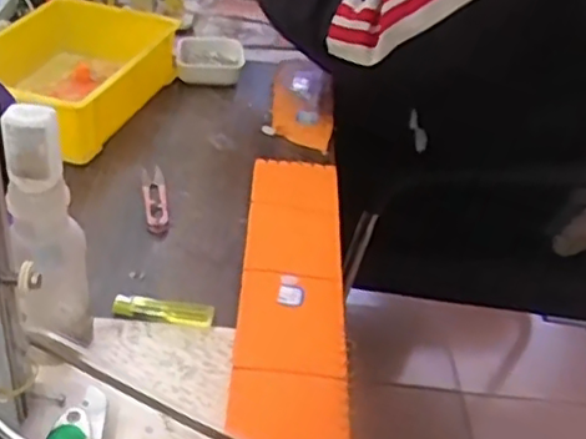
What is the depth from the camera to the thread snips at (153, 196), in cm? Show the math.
Edges: (155, 166), (163, 233)
Physical size across the view ≈ 6.4 cm
Size in the image = sqrt((163 - 155)^2 + (233 - 166)^2) = 67 px
Focal length ≈ 750 px
Depth = focal length * physical size / size in the image = 750 * 6.4 / 67 = 71.6 cm
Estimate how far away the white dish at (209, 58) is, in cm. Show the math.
Edges: (175, 60), (245, 60)
Physical size across the view ≈ 8.5 cm
Size in the image = 245 - 175 = 70 px
Depth = focal length * physical size / size in the image = 750 * 8.5 / 70 = 91.1 cm
